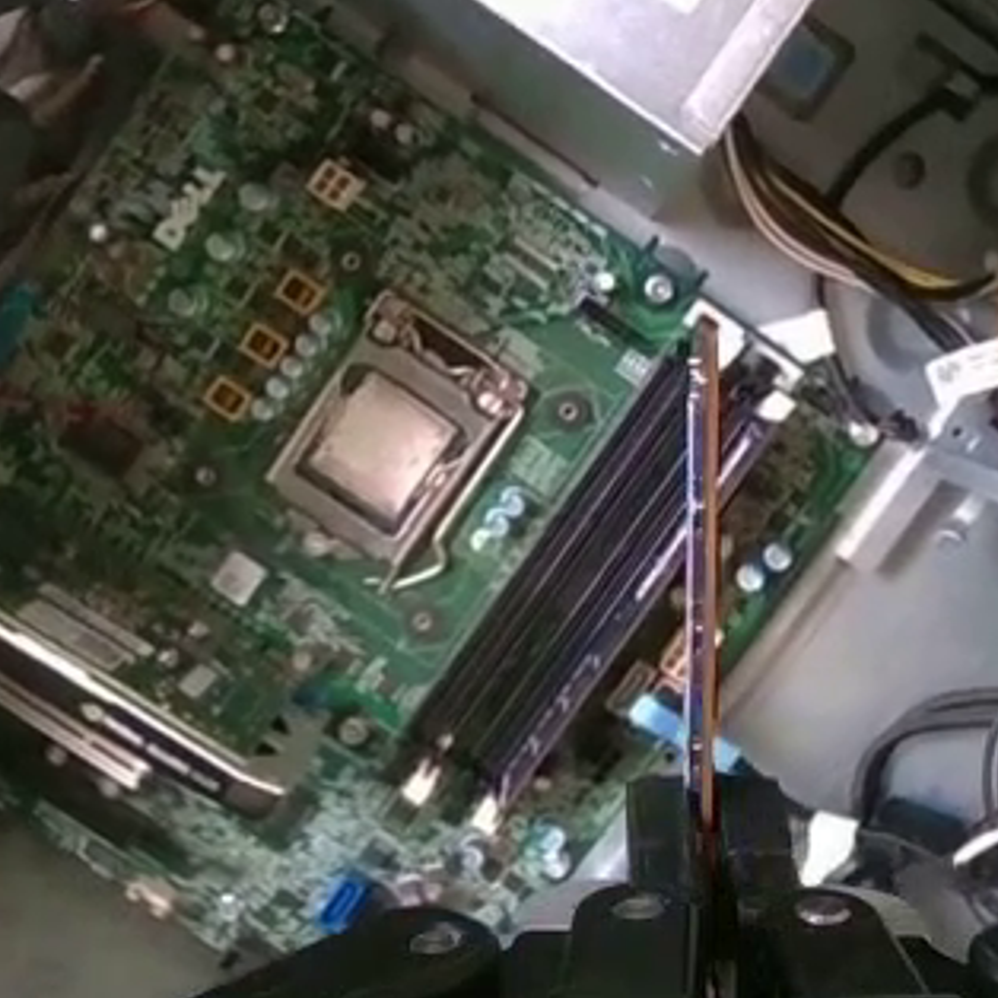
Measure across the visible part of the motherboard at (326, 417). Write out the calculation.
Physical span: about 24.2 cm
Edges: (46, 831), (508, 150)
Apparent span = sqrt((508 - 46)^2 + (831 - 150)^2) = 823 px
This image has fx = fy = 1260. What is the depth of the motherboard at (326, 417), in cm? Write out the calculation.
Depth = focal length * physical span / apparent span = 1260 * 24.2 / 823 = 37.0 cm
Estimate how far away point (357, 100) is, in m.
0.351
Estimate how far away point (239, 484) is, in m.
0.362
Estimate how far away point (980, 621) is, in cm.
38.7
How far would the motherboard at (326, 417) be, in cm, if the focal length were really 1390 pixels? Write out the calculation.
Depth = focal length * physical span / apparent span = 1390 * 24.2 / 823 = 40.9 cm
